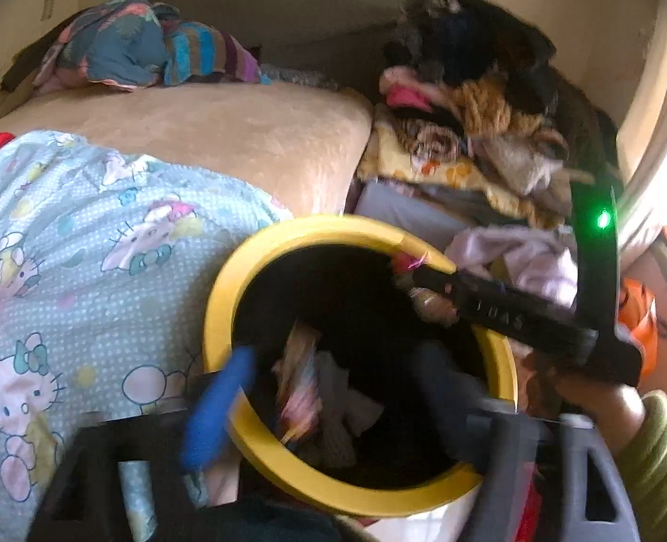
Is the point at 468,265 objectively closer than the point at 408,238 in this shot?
No

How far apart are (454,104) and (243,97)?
0.632 metres

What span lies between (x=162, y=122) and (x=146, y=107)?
175mm

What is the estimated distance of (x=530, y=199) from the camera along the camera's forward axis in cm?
79.6

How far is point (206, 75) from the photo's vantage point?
0.761 meters

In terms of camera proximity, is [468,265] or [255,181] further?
[468,265]

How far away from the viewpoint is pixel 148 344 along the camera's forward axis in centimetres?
16.5

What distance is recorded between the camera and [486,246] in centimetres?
67.7

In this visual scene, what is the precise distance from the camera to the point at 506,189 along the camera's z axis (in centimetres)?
81.7

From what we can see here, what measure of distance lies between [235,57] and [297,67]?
0.466m

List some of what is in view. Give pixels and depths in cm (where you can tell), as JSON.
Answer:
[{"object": "Hello Kitty blanket", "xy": [94, 279], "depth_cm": 18.5}, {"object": "candy bar wrapper", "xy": [299, 377]}]

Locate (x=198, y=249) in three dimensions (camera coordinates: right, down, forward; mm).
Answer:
(-117, -19, 234)

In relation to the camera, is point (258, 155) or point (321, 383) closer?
point (321, 383)

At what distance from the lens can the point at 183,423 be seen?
6.5 cm

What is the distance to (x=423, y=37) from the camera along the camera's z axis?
26.85 inches

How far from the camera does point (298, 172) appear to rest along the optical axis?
1.469 feet

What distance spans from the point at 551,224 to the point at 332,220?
36.93 inches

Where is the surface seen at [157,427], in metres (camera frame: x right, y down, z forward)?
(-0.048, 0.043, 0.061)
